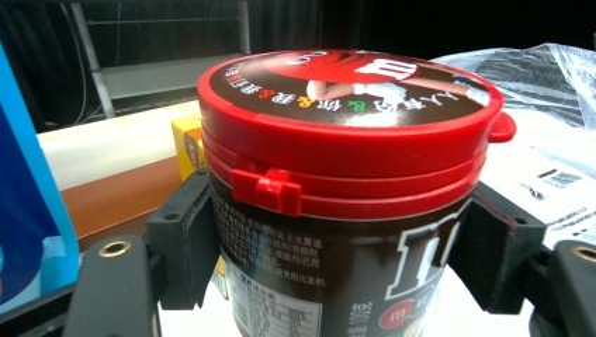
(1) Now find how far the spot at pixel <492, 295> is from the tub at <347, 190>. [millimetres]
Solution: 43 millimetres
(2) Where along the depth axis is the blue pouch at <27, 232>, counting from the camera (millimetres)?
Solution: 106 millimetres
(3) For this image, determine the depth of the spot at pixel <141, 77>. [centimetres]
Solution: 151.1 centimetres
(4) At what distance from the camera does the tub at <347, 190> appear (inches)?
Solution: 1.8 inches
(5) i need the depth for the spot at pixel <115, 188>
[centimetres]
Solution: 18.7 centimetres
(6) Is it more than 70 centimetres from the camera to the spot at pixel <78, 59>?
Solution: yes
